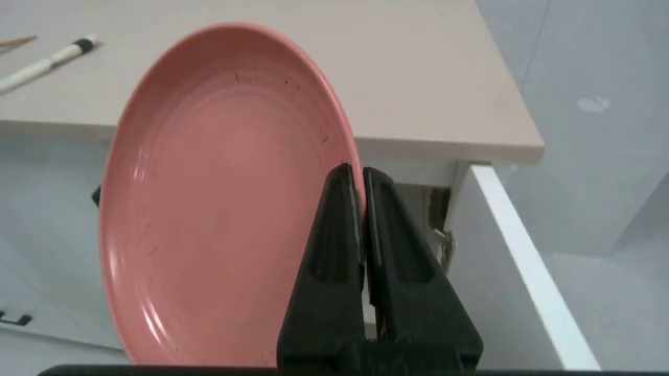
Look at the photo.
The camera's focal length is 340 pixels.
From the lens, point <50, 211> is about 474 mm away.
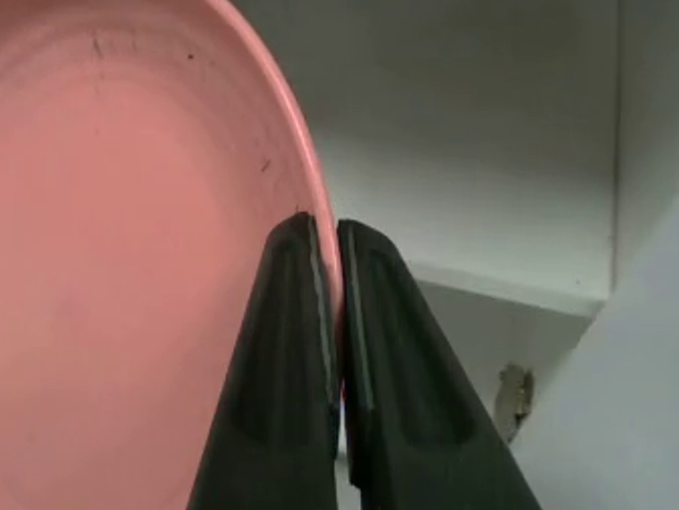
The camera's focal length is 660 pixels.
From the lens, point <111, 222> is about 180 mm away.
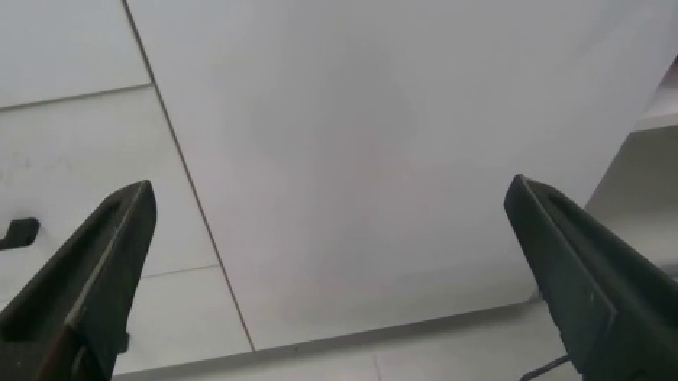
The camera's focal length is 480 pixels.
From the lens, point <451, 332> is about 701 mm away.
